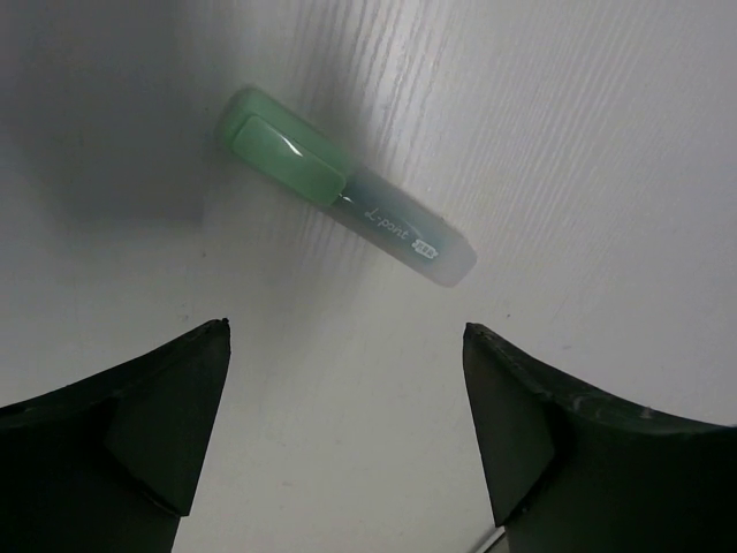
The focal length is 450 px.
Find the true width of the green highlighter. I need it in metres. Digits only. -> 0.023
How long is the green highlighter from one end to the other, in metres? Digits only. -> 0.119
